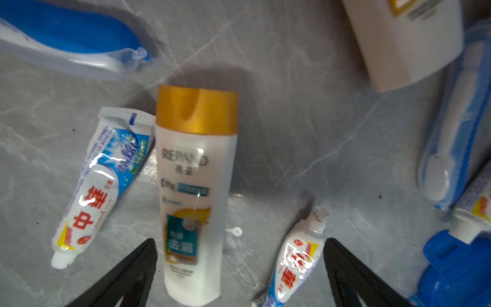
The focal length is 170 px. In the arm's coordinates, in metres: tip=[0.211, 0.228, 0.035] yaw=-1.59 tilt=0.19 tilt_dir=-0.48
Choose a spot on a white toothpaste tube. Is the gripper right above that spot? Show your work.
White toothpaste tube: at (300, 251)
Where the gripper would land: (237, 213)
Error right in the image ≈ 0.043 m
Error up in the image ≈ -0.024 m
Image right, in the arm's axes = (cos(yaw), sin(yaw)) = (cos(-1.59), sin(-1.59)) = (-0.019, -1.000)
Image up, in the arm's axes = (-sin(yaw), cos(yaw)) = (1.000, -0.019)
Move = error right * image right + error up * image up = 0.043 * (-0.019, -1.000) + (-0.024) * (1.000, -0.019) = (-0.025, -0.043) m
Goal = tip + move = (0.211, 0.228) + (-0.025, -0.043) = (0.186, 0.185) m
Length of the move = sqrt((-0.025)^2 + (-0.043)^2) = 0.050 m
Lined up (within 0.02 m)? 0.050 >= 0.02, so no
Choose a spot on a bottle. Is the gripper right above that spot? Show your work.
Bottle: at (197, 113)
Where the gripper would land: (237, 213)
Error right in the image ≈ -0.020 m
Error up in the image ≈ 0.068 m
Image right, in the arm's axes = (cos(yaw), sin(yaw)) = (cos(-1.59), sin(-1.59)) = (-0.019, -1.000)
Image up, in the arm's axes = (-sin(yaw), cos(yaw)) = (1.000, -0.019)
Move = error right * image right + error up * image up = -0.020 * (-0.019, -1.000) + 0.068 * (1.000, -0.019) = (0.068, 0.019) m
Goal = tip + move = (0.211, 0.228) + (0.068, 0.019) = (0.279, 0.247) m
Length of the move = sqrt(0.068^2 + 0.019^2) = 0.071 m
Lined up (within 0.02 m)? 0.071 >= 0.02, so no
